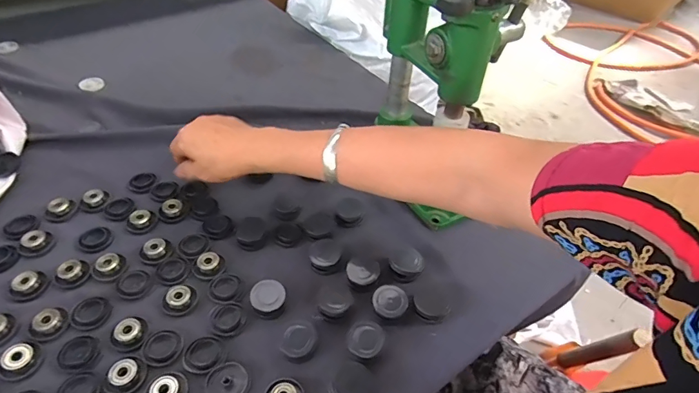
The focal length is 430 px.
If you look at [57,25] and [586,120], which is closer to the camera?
[57,25]

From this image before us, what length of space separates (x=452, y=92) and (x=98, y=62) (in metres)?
0.59

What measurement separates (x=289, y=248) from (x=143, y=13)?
71.0 cm

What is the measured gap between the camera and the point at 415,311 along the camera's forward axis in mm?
416

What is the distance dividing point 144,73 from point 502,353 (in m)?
0.67

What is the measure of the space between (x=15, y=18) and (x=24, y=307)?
0.73 m

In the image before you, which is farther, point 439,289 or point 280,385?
point 439,289

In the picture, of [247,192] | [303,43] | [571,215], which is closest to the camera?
[571,215]

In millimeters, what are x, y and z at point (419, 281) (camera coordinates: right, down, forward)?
(71, 86, 437)

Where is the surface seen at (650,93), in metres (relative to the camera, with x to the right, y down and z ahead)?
(1.172, -0.400, 1.680)

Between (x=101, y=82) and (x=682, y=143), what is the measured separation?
29.22 inches

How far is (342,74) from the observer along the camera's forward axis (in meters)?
0.73

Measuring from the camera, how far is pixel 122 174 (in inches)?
21.41

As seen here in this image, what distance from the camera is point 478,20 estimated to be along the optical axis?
395mm

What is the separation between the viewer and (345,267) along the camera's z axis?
0.45 metres

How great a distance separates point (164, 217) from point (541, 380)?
448mm

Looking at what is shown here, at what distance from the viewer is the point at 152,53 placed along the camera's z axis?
2.472ft

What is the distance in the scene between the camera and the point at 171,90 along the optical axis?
0.67 m

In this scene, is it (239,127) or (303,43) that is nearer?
(239,127)

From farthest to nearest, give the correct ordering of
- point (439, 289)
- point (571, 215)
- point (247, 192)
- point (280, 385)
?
point (247, 192) → point (439, 289) → point (280, 385) → point (571, 215)

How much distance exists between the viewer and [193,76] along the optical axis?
708mm

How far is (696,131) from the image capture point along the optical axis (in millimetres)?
1510

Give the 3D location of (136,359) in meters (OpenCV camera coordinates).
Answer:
(-0.184, 0.141, 0.373)
